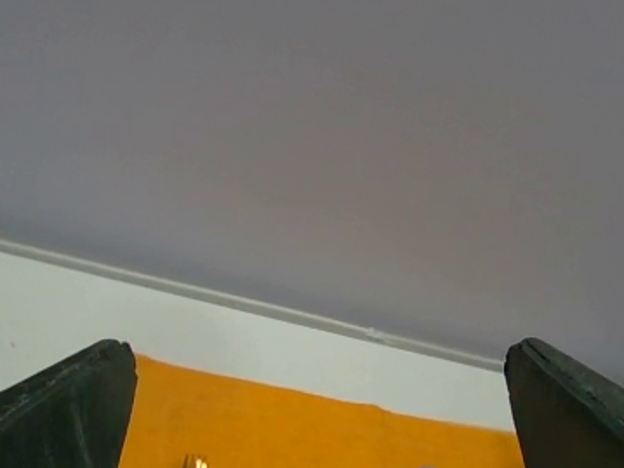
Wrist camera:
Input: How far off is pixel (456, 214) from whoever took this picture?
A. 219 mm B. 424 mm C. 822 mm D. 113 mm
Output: C
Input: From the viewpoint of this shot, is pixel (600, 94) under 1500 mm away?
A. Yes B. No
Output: A
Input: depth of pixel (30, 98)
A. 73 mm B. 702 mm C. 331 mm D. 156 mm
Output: B
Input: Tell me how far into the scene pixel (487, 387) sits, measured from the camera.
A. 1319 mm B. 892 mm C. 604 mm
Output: B
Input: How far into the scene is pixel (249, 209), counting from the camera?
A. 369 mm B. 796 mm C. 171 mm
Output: B
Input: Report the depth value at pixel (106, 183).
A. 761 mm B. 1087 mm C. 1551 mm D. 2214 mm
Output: A
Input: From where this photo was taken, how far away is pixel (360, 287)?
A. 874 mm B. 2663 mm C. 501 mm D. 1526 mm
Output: A
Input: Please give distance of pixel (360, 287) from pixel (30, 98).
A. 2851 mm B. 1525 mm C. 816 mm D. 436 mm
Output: D
